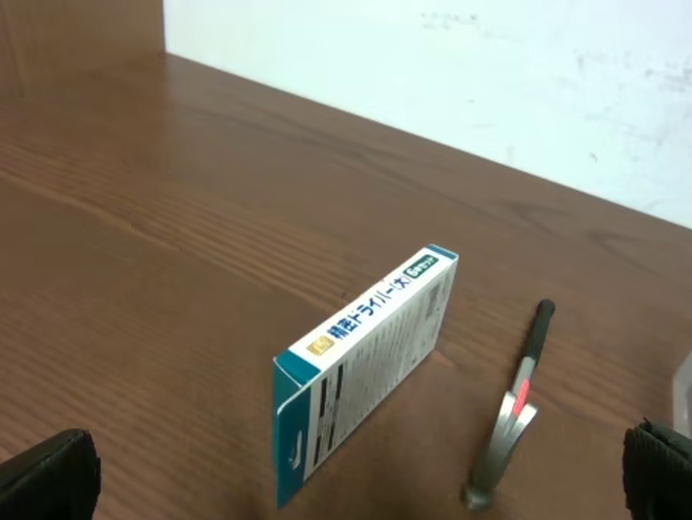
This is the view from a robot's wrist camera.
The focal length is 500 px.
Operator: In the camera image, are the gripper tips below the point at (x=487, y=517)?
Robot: No.
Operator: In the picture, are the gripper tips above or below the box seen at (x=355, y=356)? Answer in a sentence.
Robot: The gripper tips appear below the box seen at (x=355, y=356) in the picture.
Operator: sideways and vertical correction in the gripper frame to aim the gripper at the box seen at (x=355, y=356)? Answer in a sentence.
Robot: Move the gripper 10 mm left and 62 mm down.
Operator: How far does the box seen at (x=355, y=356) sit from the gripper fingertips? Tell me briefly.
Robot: Looks like 135 mm.
